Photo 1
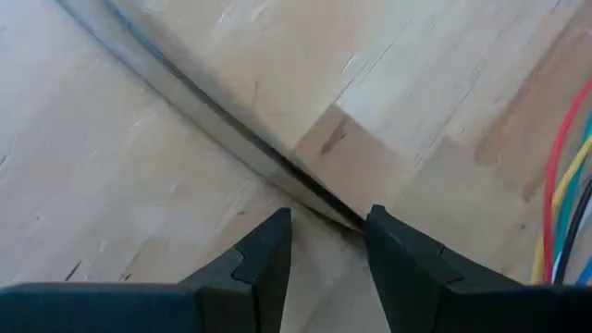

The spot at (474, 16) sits 4.9 in from the camera.
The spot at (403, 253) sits 2.9 in from the camera.
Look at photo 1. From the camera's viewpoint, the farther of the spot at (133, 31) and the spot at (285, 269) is the spot at (133, 31).
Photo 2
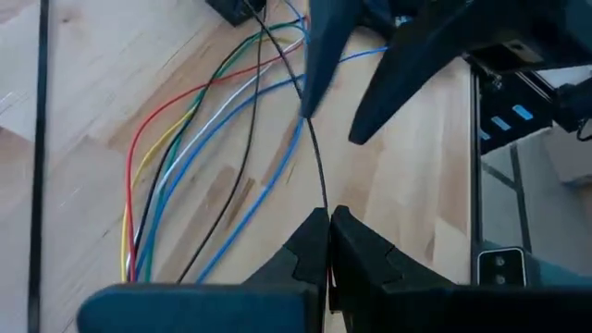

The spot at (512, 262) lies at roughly 11.2 in from the camera.
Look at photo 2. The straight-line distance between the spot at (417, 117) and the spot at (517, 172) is 84.5 in.
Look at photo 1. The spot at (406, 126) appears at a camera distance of 4.6 in.
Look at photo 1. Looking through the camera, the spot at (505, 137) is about 4.7 in away.
